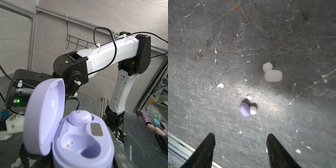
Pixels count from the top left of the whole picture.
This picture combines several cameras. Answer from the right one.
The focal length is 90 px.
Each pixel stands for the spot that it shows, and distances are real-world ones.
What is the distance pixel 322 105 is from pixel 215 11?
18.0 cm

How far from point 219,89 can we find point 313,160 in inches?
7.25

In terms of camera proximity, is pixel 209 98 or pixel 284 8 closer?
pixel 284 8

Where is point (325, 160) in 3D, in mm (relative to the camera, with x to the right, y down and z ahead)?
(110, 109, 156)

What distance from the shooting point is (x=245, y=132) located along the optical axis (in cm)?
17.3

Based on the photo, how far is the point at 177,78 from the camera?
0.554 feet

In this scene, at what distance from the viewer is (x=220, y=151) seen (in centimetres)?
20.6

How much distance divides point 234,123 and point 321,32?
0.172 meters

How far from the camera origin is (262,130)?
0.535ft

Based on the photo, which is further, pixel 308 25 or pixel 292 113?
pixel 292 113

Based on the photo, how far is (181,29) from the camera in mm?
137

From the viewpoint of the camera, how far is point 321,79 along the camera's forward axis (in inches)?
4.83

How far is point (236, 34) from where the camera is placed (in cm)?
12.5

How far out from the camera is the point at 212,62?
0.471 ft

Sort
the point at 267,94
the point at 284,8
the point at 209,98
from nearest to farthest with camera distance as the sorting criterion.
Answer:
the point at 284,8, the point at 267,94, the point at 209,98

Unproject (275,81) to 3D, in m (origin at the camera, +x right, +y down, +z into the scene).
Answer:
(0.029, -0.003, 0.121)

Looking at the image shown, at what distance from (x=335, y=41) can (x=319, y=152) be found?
0.145 m
